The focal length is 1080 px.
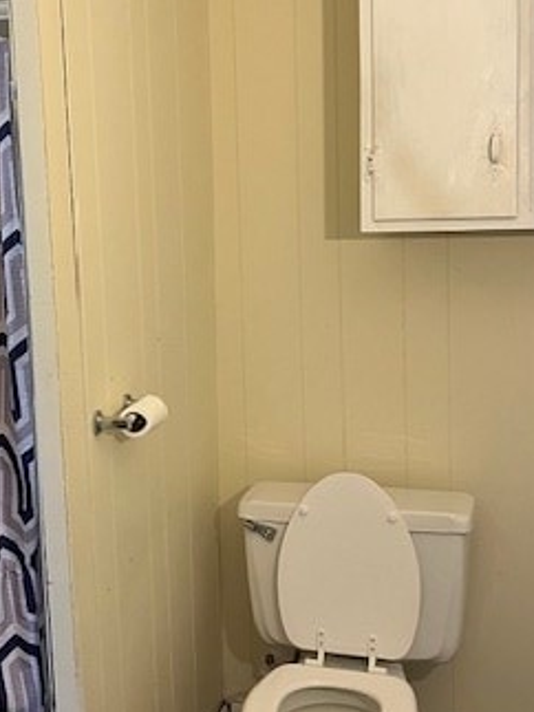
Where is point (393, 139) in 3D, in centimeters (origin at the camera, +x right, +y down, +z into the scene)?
(25, -44, 220)

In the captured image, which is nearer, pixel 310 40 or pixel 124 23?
pixel 124 23

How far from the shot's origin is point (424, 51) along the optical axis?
2.16m

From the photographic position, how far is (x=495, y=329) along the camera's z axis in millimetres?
2459

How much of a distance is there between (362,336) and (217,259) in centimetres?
39

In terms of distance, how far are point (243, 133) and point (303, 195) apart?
20 centimetres

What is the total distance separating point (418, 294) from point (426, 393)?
0.75 ft

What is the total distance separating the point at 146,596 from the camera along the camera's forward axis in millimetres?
2216

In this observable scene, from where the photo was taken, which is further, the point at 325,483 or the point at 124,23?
the point at 325,483

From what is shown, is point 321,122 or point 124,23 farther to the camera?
point 321,122

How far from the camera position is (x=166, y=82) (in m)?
2.23

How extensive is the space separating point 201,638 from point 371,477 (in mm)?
556

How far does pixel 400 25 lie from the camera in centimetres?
216

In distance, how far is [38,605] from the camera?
198 centimetres

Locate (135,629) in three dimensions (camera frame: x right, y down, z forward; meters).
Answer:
(-0.26, 0.54, 2.16)

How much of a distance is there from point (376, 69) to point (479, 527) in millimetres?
1073

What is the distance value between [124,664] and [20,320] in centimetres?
72

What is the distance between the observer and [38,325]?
1782mm

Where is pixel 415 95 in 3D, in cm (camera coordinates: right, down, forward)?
(30, -52, 217)

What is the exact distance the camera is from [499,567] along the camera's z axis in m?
2.57

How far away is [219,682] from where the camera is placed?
2.76 metres
